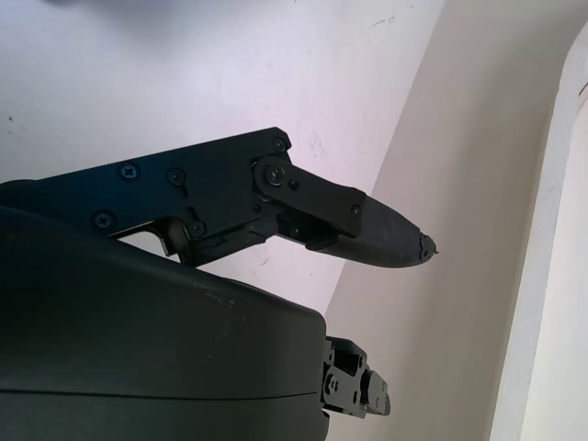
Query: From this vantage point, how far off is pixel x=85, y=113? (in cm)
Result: The depth is 18.8 centimetres.
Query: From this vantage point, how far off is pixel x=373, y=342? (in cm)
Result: The depth is 43.6 centimetres.
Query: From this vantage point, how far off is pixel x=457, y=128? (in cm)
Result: The depth is 50.0 centimetres.
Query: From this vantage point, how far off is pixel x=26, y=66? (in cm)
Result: The depth is 16.5 centimetres.
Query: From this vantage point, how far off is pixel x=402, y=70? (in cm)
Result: The depth is 49.8 centimetres.
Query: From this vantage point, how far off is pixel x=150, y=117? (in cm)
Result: The depth is 21.7 centimetres.
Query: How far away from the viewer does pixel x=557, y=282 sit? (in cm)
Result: Pixel x=557, y=282 sits about 45.4 centimetres away.
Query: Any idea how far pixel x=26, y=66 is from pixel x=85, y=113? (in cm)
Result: Roughly 3.1 centimetres in a straight line.
